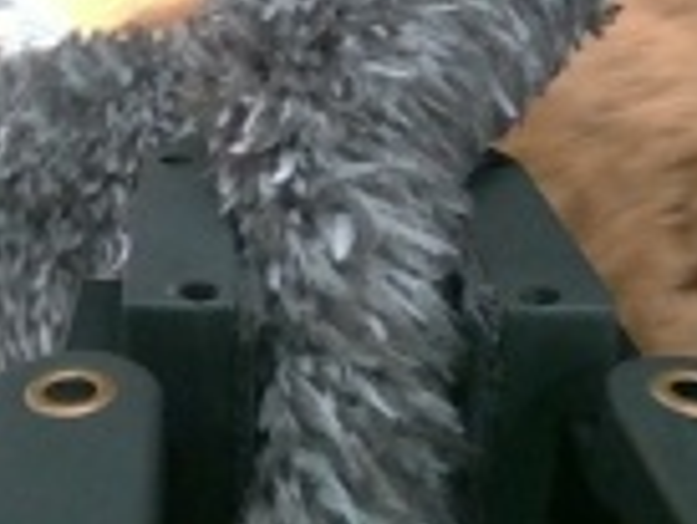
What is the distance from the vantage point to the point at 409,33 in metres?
0.100

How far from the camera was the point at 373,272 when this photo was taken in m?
0.091

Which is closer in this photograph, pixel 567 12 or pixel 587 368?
pixel 587 368

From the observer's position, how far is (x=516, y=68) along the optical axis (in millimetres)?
105

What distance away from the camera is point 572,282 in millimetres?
88

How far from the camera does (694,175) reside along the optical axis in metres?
0.239

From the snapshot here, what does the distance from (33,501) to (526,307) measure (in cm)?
3.9

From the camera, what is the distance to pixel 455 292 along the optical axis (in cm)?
9.3

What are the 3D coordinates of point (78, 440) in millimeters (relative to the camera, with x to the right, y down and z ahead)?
(-18, 12, 71)

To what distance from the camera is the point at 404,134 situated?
3.86 inches

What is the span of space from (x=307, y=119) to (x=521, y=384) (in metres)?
0.030

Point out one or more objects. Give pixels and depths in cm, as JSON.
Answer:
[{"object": "grey cloth", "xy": [399, 144], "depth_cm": 9.8}]

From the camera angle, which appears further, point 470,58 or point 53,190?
point 53,190

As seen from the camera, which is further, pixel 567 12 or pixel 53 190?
pixel 53 190

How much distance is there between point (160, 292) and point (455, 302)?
25mm

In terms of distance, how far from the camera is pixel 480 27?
0.336 ft

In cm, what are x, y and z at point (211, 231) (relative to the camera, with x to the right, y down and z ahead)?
(-1.2, -0.3, 9.4)
